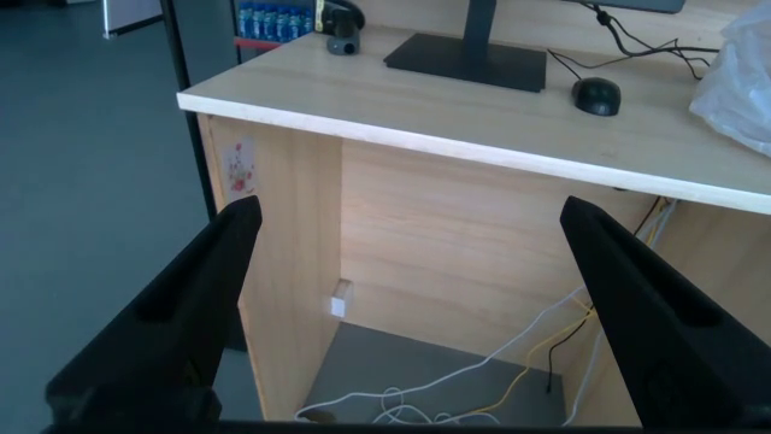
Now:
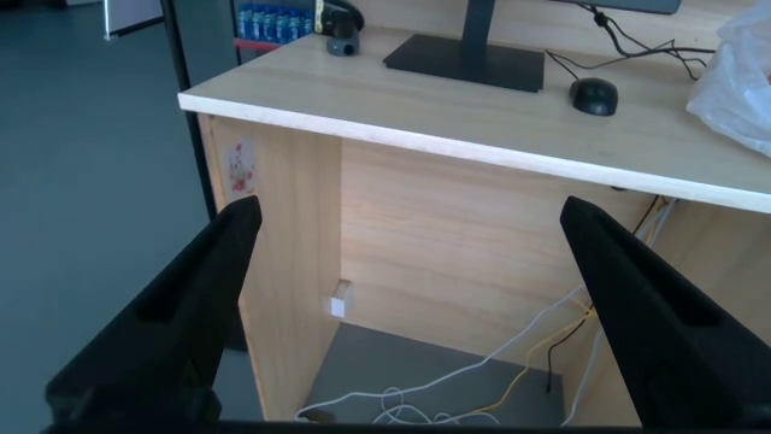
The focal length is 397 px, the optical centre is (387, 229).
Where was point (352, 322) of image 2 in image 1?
[352, 322]
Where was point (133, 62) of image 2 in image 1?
[133, 60]
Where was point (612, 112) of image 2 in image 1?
[615, 112]
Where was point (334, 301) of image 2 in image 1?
[334, 301]
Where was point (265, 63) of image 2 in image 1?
[265, 62]
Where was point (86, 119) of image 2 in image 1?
[86, 118]
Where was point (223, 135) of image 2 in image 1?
[222, 135]
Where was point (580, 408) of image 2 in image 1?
[580, 408]
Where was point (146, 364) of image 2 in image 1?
on the gripper
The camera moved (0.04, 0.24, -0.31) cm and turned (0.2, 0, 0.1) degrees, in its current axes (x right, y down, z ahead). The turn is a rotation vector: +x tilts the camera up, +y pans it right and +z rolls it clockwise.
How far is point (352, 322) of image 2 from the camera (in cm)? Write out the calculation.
Match in image 1: (352, 322)
Lens distortion: small
Without the rotation = (352, 322) rotated by (-0.2, 0, -0.1) degrees = (352, 324)
Parallax in y = 324 - 322 = 2 px, too small to triangulate
Estimated depth ~ 129.3 cm
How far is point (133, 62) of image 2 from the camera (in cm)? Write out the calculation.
Match in image 1: (133, 60)
Lens distortion: small
Without the rotation = (133, 60) rotated by (-0.2, 0, -0.1) degrees = (133, 62)
Parallax in x = 133 - 133 = 0 px, too small to triangulate
Estimated depth ~ 265.6 cm
